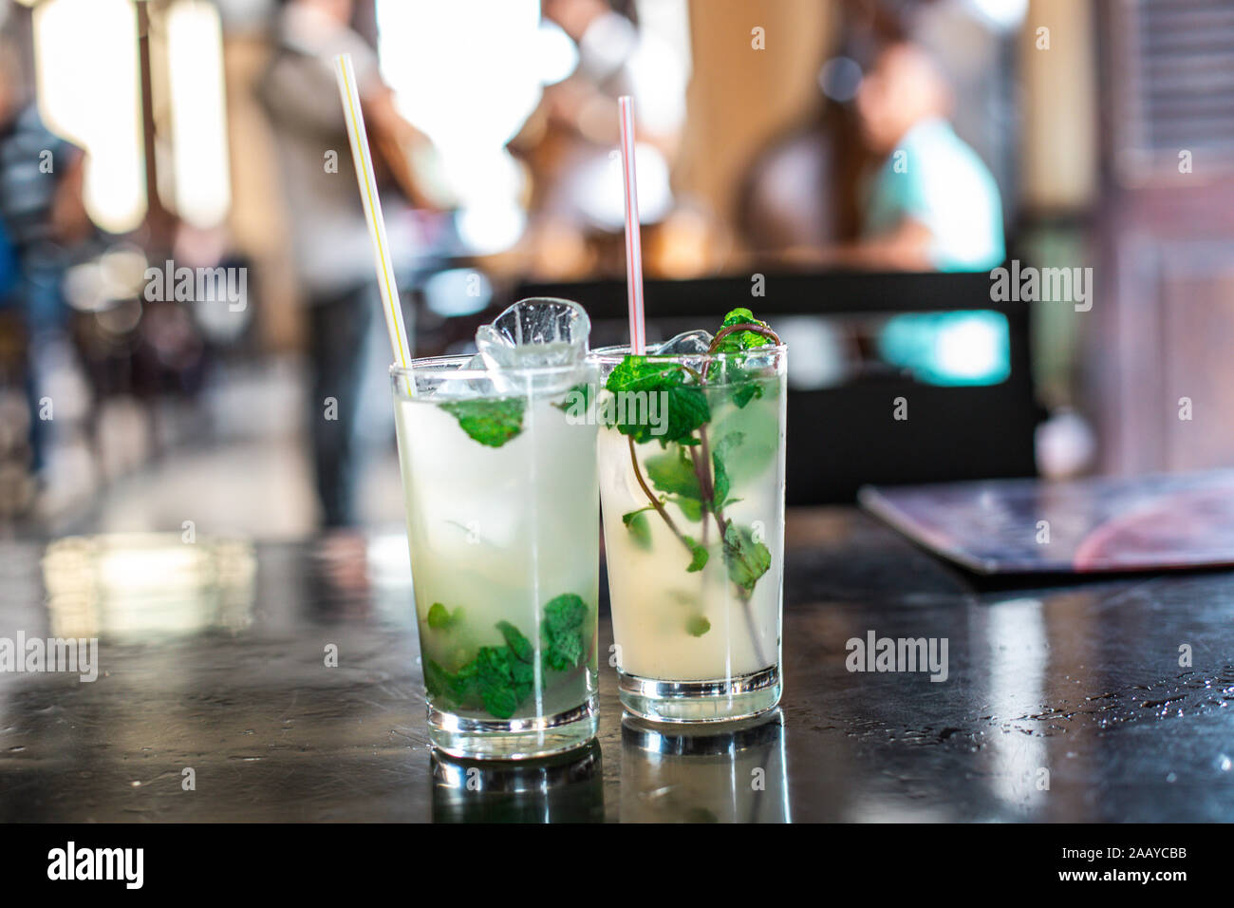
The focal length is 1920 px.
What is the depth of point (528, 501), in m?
0.670
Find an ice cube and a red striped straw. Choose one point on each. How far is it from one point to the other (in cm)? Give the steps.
Ice cube: at (535, 341), depth ≈ 68.1 cm
Red striped straw: at (632, 231), depth ≈ 71.7 cm
Difference in the image plane ≈ 5.5 cm
Depth difference = 71.7 − 68.1 = 3.6 cm
Straight-line distance = √(difference in the image plane² + depth difference²) = √(5.5² + 3.6²) = 6.6 cm
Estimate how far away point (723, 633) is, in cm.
69.4
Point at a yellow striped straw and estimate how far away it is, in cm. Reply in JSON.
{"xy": [371, 209], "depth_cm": 68.7}
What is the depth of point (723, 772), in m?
0.647
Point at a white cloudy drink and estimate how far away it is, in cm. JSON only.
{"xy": [502, 551], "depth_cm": 66.8}
